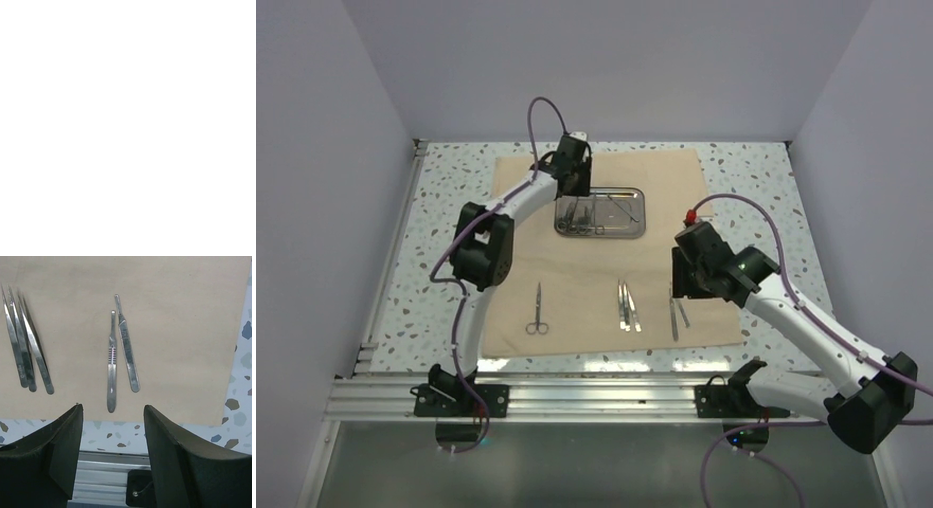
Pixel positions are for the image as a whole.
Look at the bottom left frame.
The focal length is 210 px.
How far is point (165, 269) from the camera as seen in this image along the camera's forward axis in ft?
0.770

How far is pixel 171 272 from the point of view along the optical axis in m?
0.236

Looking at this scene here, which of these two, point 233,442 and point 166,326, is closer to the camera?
point 166,326

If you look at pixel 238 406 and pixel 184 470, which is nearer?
pixel 184 470

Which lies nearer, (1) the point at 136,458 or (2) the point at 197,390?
(2) the point at 197,390

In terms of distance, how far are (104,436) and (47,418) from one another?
0.294 feet

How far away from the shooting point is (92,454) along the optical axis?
0.320m

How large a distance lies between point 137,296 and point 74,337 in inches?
3.58

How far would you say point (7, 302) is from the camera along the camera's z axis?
243 millimetres

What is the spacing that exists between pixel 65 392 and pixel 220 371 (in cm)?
21.0

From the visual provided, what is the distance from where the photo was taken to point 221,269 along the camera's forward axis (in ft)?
0.773

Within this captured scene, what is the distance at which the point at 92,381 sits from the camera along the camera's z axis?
10.95 inches

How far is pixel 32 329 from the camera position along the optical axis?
0.834 feet

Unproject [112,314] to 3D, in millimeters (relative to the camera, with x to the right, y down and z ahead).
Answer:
(-17, -81, 250)

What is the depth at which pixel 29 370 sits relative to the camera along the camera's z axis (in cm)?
27.0

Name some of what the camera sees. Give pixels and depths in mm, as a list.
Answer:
- tweezers (24,347): 259 mm
- handles (112,355): 266 mm

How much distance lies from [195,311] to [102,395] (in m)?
0.158

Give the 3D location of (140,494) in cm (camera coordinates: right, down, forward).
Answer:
(2.3, 18.4, 33.4)
